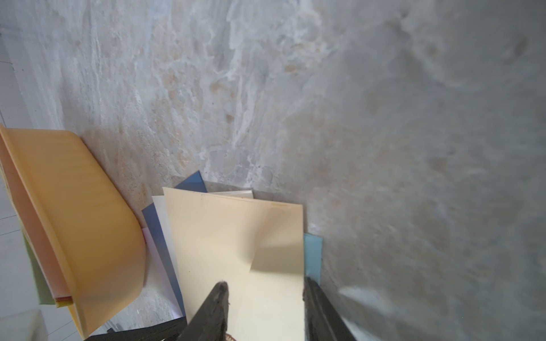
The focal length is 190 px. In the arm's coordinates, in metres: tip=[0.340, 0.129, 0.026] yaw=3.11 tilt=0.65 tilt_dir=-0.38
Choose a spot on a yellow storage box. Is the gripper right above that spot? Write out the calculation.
Yellow storage box: at (82, 232)
Where the gripper would land: (280, 272)
Gap right in the image ≈ -0.186 m
Gap up in the image ≈ -0.016 m (as if seen from straight overhead; perspective puts the point's pixel above the landing spot)
Image right, in the arm's axes = (cos(yaw), sin(yaw)) = (cos(3.11), sin(3.11)) = (-1.000, 0.032)
Image up, in the arm's axes = (-sin(yaw), cos(yaw)) = (-0.032, -1.000)
Move = gap right * image right + gap up * image up = -0.186 * (-1.000, 0.032) + (-0.016) * (-0.032, -1.000) = (0.187, 0.010) m
Goal = tip + move = (0.340, 0.129) + (0.187, 0.010) = (0.527, 0.139) m
Distance to move = sqrt(0.187^2 + 0.010^2) = 0.187 m
Lined up (within 0.02 m)? 0.187 >= 0.02, so no
